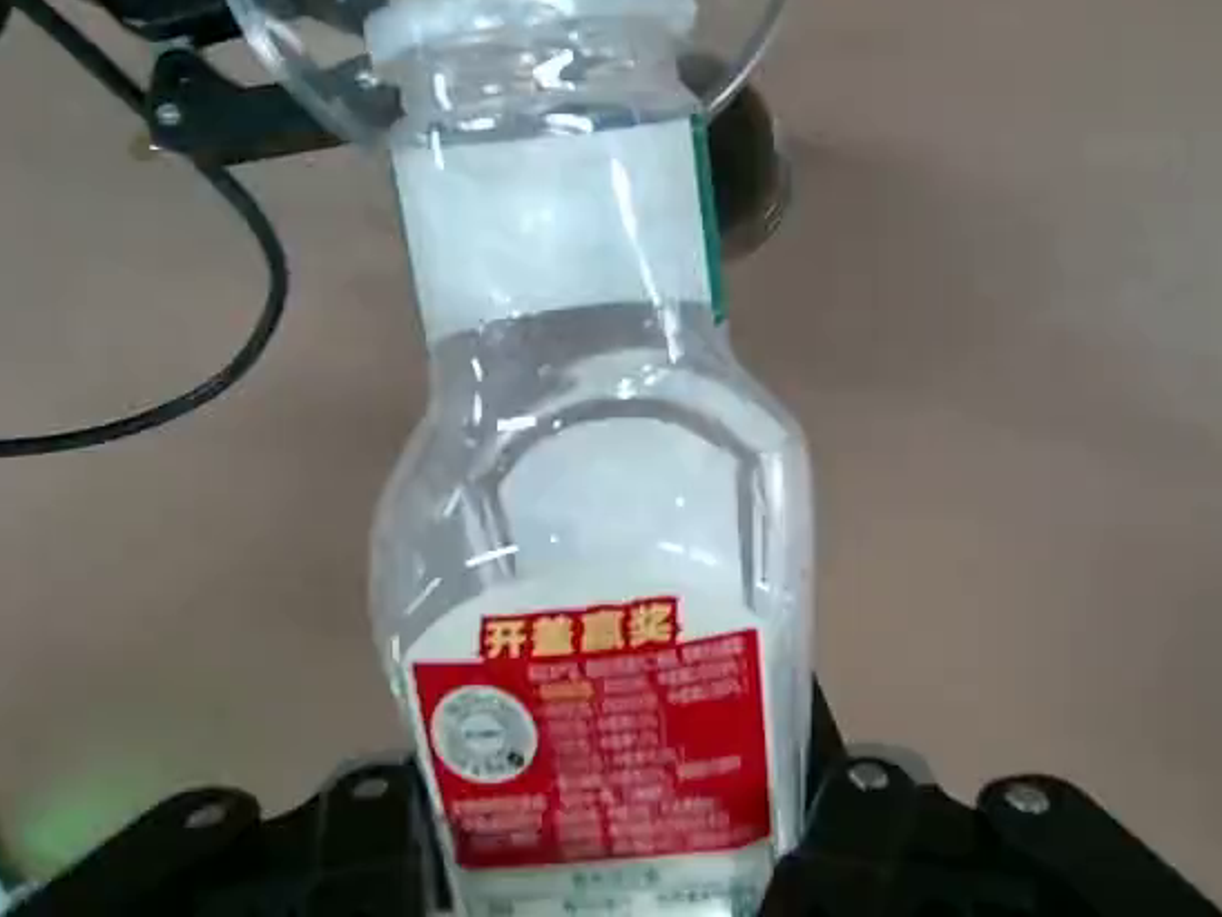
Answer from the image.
### In camera terms, the target is the red-and-white label at 596,737: what left/right, up/down and forward/back move should the bottle at 592,538 make to get there? [centimetres] Use signs: + is right and up and forward.
[+0.0, -2.4, +0.2]

### Is the red-and-white label more than 2.4 cm wide? (Y/N)
Y

